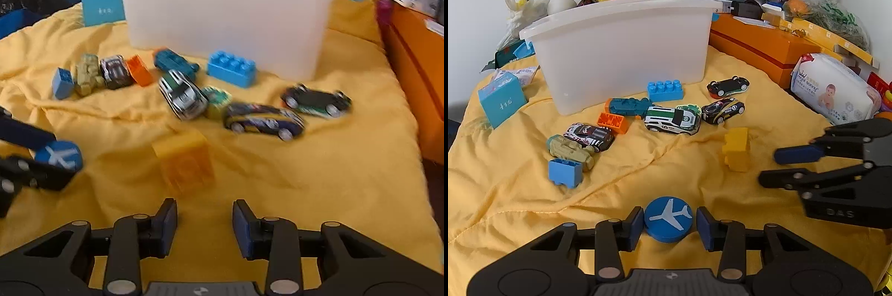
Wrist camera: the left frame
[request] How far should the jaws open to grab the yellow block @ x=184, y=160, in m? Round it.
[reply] 0.03 metres
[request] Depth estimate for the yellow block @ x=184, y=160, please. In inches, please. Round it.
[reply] 6 inches
